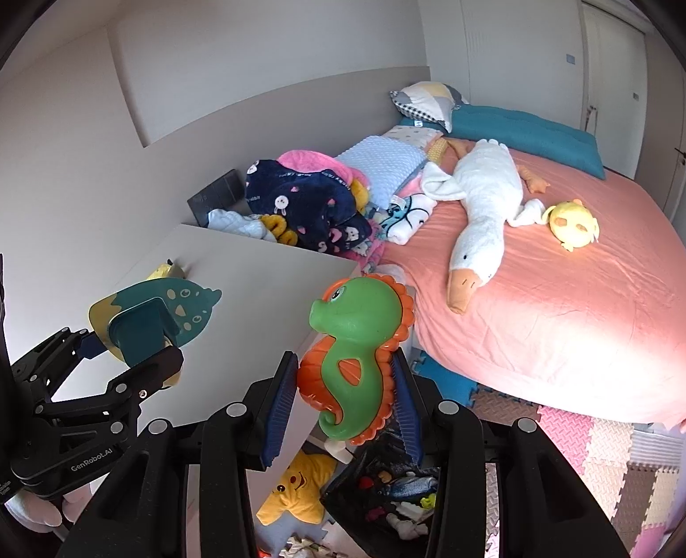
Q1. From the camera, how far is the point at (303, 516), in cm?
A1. approx. 62 cm

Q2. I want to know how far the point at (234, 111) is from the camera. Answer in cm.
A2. approx. 61 cm

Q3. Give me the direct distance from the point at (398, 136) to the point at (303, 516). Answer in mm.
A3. approx. 1712 mm

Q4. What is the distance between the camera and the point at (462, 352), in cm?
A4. approx. 78 cm

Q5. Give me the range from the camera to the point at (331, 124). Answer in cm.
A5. approx. 99 cm

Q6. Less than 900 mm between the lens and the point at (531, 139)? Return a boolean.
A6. false

